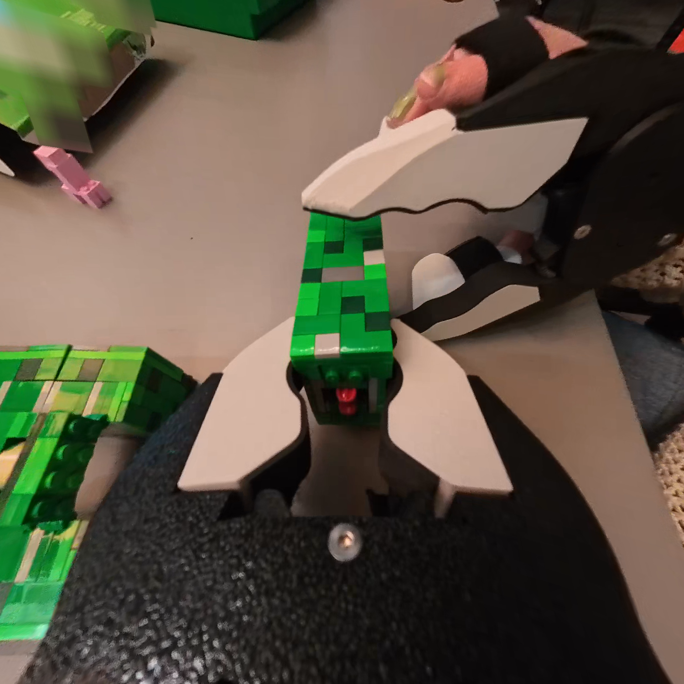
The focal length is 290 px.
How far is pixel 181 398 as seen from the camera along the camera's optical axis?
0.152 m

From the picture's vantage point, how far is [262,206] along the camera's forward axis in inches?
9.26

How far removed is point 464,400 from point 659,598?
0.147m

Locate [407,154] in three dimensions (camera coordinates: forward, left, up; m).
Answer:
(0.092, -0.021, 0.060)

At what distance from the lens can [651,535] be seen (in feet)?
0.447

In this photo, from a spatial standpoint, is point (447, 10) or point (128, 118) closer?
point (128, 118)

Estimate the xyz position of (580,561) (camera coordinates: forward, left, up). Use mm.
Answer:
(51, -42, -39)

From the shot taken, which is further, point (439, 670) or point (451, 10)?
point (451, 10)

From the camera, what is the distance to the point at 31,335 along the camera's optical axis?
18.0cm

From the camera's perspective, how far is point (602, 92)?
83 millimetres

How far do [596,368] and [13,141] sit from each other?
0.484m

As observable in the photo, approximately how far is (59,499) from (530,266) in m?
0.216

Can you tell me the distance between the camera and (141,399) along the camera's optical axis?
0.121m

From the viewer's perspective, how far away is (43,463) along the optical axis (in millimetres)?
89

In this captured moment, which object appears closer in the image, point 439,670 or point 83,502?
point 439,670

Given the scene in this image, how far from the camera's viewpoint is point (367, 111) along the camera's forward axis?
0.989 ft

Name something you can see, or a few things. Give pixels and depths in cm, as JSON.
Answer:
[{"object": "long green block column", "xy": [342, 296], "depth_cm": 10.1}]

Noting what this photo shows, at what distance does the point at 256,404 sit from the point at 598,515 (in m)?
0.174
